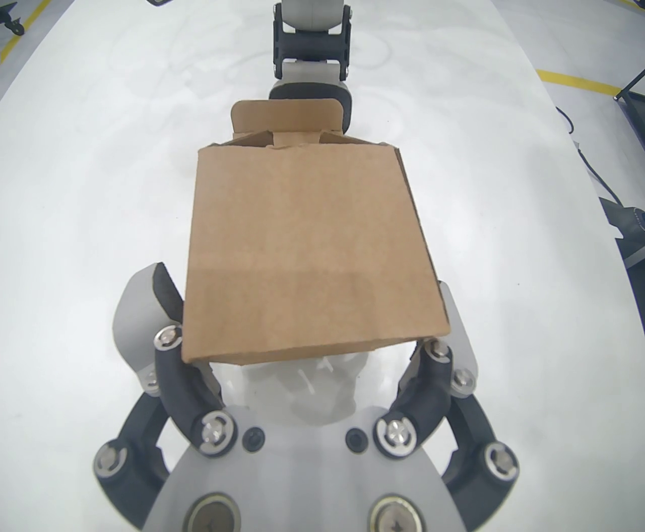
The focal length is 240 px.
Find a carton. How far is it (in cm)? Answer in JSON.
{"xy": [302, 241], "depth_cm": 8.2}
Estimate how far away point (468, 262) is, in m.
0.176
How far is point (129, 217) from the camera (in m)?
0.170
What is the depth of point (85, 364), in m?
0.138
